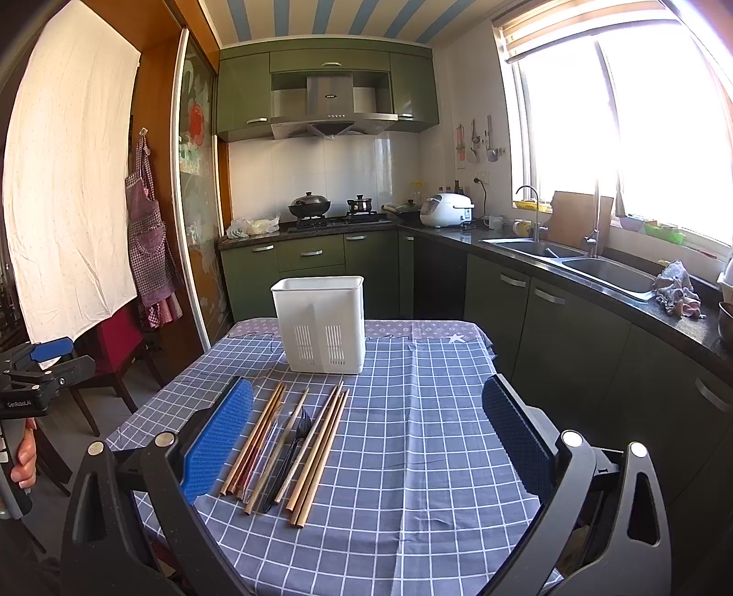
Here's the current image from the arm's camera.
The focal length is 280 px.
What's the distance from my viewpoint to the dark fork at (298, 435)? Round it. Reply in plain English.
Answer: Looks like 0.34 m.
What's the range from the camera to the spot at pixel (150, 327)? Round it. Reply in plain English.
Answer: About 1.25 m from the camera.
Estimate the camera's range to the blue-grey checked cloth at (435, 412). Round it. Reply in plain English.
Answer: Depth: 0.37 m.
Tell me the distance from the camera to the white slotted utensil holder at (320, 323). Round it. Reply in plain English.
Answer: Estimated at 0.44 m.
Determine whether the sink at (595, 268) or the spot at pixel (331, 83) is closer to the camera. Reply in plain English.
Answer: The sink at (595, 268), by the look of it.
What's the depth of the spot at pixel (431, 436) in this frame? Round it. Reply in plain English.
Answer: Around 0.33 m.
